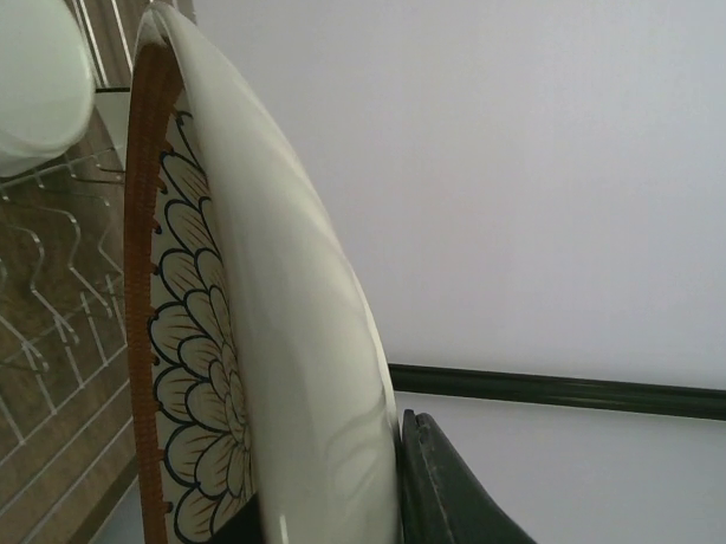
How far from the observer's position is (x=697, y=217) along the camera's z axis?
0.522 m

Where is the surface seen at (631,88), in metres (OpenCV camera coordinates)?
(0.280, -0.191, 0.476)

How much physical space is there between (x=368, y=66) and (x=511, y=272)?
0.308m

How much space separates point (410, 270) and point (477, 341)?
0.144m

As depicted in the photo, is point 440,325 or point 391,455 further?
point 440,325

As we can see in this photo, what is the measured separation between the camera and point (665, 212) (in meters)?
0.527

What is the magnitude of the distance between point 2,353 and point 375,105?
427 mm

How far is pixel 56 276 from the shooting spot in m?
0.383

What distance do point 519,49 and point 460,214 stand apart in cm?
19.3

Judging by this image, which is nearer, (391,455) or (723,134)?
(391,455)

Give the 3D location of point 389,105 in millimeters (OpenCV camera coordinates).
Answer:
(31, -192, 531)

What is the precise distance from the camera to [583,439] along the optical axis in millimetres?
596

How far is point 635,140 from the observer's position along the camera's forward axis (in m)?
0.498

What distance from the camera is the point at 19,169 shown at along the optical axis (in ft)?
0.972

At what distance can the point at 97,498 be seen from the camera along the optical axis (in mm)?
437

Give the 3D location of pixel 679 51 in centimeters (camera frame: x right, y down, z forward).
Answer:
(31.4, -21.9, 45.4)

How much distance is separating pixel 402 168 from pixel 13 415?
448 millimetres

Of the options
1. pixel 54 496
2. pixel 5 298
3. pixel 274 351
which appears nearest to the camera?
pixel 274 351

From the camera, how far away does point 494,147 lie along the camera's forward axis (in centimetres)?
53.0

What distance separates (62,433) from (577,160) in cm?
58.2

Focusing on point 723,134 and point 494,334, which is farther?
point 494,334

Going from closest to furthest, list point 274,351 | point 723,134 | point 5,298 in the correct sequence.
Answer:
point 274,351
point 5,298
point 723,134

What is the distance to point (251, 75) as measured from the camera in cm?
54.5
